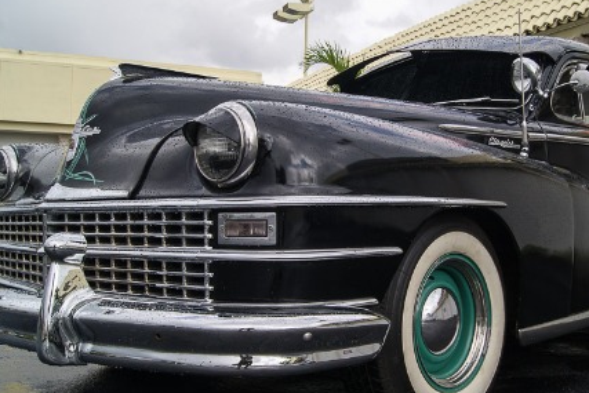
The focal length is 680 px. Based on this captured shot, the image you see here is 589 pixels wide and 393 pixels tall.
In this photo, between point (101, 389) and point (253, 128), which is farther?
point (101, 389)

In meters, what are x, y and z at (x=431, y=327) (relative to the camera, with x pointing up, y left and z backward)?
(-0.45, -0.47, -2.33)

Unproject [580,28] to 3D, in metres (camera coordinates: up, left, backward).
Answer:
(2.09, -3.54, -8.19)

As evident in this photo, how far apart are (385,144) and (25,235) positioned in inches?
62.5

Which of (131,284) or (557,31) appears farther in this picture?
(557,31)

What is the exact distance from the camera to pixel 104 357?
2.04 metres

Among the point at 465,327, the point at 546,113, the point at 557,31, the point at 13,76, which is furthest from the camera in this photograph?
the point at 13,76

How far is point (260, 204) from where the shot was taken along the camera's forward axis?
1.98m

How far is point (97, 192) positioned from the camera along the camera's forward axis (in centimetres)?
247

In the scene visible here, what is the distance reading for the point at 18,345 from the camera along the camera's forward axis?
2447 mm

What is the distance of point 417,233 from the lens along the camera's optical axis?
7.19 feet

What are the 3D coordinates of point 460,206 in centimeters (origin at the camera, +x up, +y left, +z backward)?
(-3, -57, -230)

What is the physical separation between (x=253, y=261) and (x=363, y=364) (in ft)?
1.63

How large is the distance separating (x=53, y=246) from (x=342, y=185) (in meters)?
0.91

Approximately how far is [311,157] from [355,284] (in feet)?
1.32

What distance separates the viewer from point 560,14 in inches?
327

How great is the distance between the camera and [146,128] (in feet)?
8.44

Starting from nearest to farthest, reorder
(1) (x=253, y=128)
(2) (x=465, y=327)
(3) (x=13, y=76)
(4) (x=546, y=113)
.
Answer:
(1) (x=253, y=128) → (2) (x=465, y=327) → (4) (x=546, y=113) → (3) (x=13, y=76)

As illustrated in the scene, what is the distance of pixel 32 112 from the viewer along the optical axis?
69.5 feet

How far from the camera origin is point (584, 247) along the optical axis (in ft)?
9.66

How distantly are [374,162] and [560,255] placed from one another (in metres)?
1.13

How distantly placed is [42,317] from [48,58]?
2097 cm
